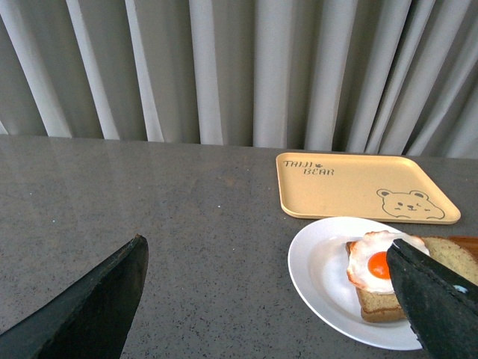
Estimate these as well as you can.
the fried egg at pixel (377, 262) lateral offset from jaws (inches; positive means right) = 6
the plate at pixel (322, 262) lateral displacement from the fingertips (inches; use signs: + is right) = 4
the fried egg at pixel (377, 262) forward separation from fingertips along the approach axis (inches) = 8
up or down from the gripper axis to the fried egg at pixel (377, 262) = down
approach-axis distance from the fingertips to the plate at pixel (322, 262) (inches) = 9
